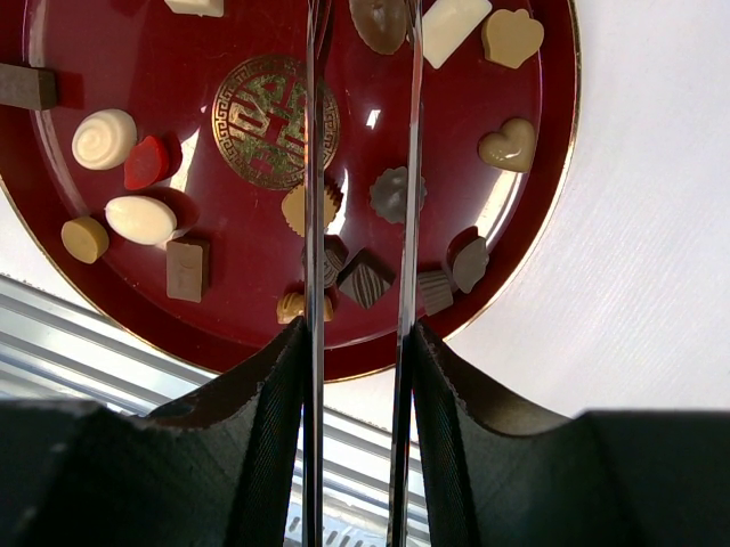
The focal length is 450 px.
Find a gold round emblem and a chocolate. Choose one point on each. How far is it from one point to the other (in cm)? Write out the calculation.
Gold round emblem: pixel (259, 103), depth ≈ 23.7 cm
Chocolate: pixel (188, 255), depth ≈ 25.5 cm
Offset across the image ≈ 9.2 cm
Depth offset = 25.5 - 23.7 = 1.8 cm
Total distance = sqrt(offset across the image^2 + depth offset^2) = sqrt(9.2^2 + 1.8^2) = 9.4 cm
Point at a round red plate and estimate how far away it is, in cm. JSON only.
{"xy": [148, 62], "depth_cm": 23.3}
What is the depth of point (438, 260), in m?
0.262
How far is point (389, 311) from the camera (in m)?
0.277
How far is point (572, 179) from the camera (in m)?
0.244
